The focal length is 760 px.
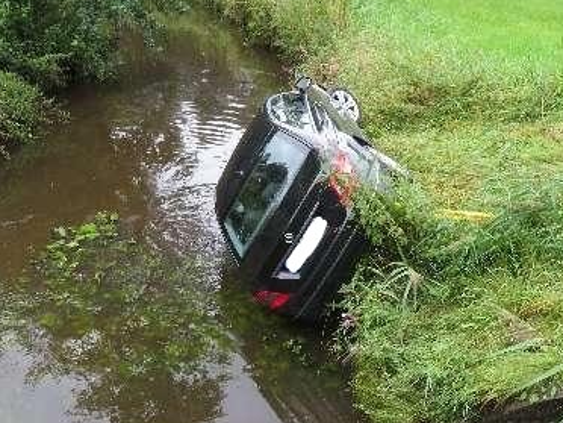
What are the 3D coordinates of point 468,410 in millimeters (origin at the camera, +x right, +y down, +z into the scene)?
(1075, 1140, 4307)

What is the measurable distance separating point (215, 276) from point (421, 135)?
2.88m

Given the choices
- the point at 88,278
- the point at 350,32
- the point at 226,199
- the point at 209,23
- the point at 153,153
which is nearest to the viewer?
the point at 226,199

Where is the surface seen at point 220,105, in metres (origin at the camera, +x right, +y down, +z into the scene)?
(-0.98, -1.71, 12.27)

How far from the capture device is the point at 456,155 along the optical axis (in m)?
7.51

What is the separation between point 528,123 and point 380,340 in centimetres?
425

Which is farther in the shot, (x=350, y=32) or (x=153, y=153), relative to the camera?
(x=350, y=32)

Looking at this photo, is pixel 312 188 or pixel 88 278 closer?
pixel 312 188

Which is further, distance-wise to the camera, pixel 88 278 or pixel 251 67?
pixel 251 67

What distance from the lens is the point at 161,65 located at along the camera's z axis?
48.5 ft

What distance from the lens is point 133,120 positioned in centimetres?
1179

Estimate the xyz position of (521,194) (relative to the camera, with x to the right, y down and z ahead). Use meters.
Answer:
(1.74, -0.12, 5.36)

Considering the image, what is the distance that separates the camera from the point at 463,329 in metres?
4.80

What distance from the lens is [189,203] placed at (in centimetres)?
860

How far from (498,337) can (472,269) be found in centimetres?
83

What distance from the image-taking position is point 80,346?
20.2 ft

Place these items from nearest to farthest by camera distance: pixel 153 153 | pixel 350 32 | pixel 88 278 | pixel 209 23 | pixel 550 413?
pixel 550 413
pixel 88 278
pixel 153 153
pixel 350 32
pixel 209 23

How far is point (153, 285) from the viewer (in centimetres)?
693

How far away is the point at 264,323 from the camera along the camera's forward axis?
6.29 metres

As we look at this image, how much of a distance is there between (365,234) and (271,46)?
33.7ft

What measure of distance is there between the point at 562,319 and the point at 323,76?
7.56m

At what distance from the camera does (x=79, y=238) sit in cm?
788

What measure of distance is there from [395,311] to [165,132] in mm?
6776
